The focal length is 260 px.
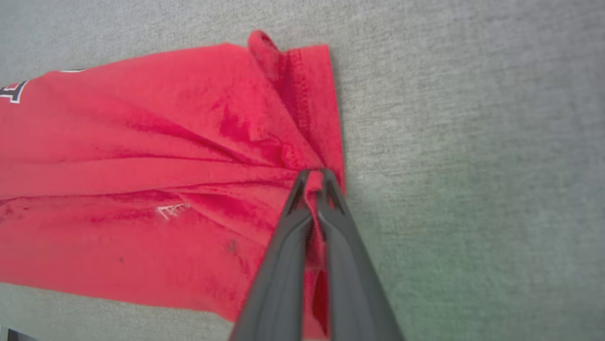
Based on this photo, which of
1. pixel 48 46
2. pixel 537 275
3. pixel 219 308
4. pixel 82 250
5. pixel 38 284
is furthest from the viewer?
pixel 48 46

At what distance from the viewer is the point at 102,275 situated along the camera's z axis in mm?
146

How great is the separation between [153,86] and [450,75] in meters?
0.138

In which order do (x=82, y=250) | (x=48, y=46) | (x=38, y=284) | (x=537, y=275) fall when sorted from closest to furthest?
(x=537, y=275)
(x=82, y=250)
(x=38, y=284)
(x=48, y=46)

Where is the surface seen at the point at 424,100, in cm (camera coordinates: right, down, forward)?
(4.8, -2.7, 9.5)

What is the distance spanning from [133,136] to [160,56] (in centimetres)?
4.4

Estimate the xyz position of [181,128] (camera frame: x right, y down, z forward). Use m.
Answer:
(-0.059, -0.020, 0.124)

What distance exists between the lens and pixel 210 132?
0.116 metres

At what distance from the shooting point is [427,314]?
94 mm

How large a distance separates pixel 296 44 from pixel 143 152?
9.4 cm

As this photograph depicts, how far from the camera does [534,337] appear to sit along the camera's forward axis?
0.269 ft

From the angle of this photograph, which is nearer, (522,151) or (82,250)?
(522,151)

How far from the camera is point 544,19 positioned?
83mm

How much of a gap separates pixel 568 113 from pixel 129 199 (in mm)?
196

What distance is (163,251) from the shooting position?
129mm

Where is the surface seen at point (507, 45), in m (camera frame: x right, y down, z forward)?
(0.076, -0.046, 0.086)

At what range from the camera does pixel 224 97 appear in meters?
0.115

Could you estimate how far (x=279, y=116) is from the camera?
0.104 meters

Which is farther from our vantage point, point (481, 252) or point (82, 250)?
point (82, 250)

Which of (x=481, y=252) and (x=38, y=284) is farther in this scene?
(x=38, y=284)

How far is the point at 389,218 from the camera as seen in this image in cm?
9.9

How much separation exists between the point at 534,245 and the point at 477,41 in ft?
0.251

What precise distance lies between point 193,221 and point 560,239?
0.482 ft
